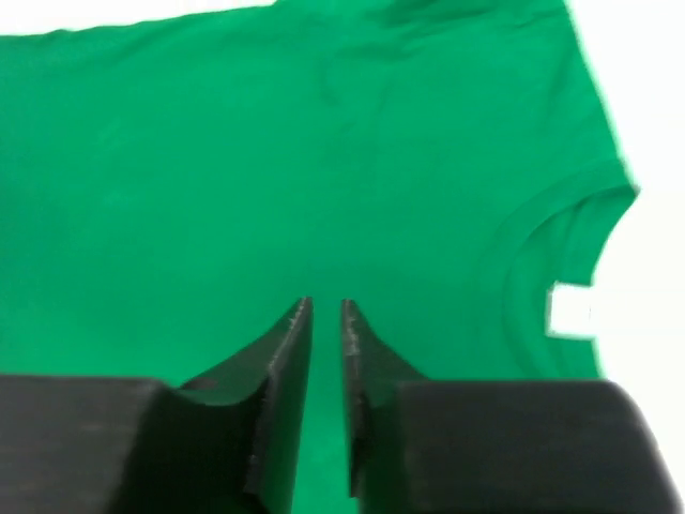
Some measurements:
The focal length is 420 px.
Straight-line distance, the surface at <195, 23> to the surface at <637, 43>: 0.321m.
When the surface at <30, 360> and the surface at <590, 278> are compared by camera distance, the farther is the surface at <30, 360>.
The z-distance from the camera to the surface at <86, 362> is 0.335m.
The photo places the surface at <118, 72> at a depth of 0.340m.
Comparing the surface at <637, 43> with the surface at <195, 23>, the nearer to the camera is the surface at <637, 43>.
